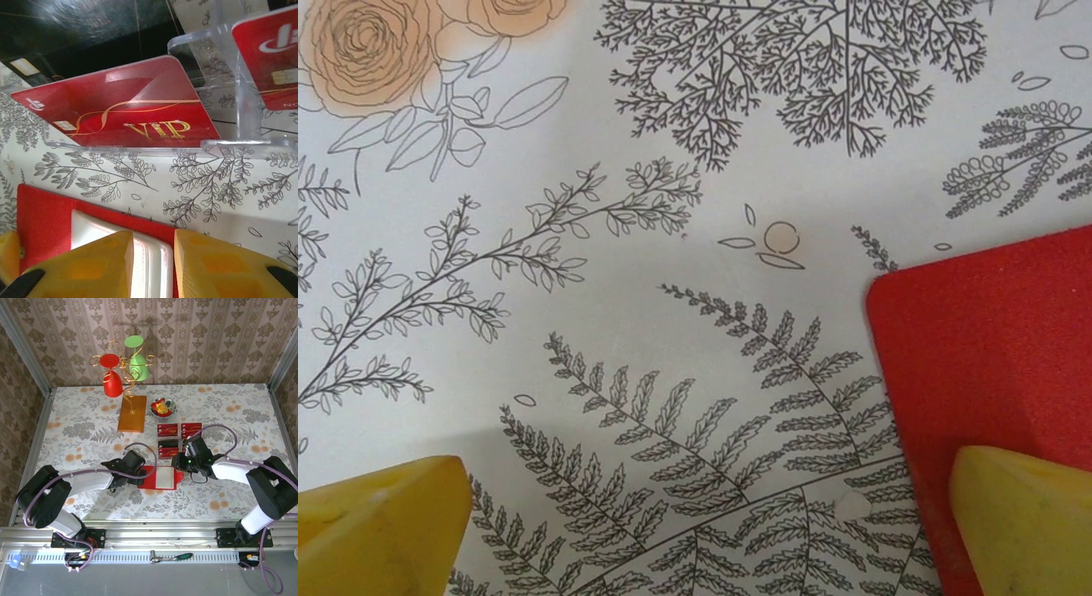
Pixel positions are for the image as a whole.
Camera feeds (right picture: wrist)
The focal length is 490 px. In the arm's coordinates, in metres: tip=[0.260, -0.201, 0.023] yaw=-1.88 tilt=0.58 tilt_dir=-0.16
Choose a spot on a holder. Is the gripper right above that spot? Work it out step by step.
Holder: at (993, 360)
Where the gripper would land: (712, 464)
Error right in the picture ≈ 0.056 m
Error up in the picture ≈ 0.021 m
Picture right, in the arm's axes = (cos(yaw), sin(yaw)) = (cos(-1.88), sin(-1.88)) = (-0.304, -0.953)
Picture up, in the arm's axes = (-sin(yaw), cos(yaw)) = (0.953, -0.304)
Move = error right × picture right + error up × picture up = 0.056 × (-0.304, -0.953) + 0.021 × (0.953, -0.304) = (0.003, -0.060) m
New position = tip + move = (0.260, -0.201) + (0.003, -0.060) = (0.263, -0.261) m
Length of the move = √(0.003² + (-0.060)²) = 0.060 m
Lined up (within 0.02 m)? 0.060 ≥ 0.02, so no
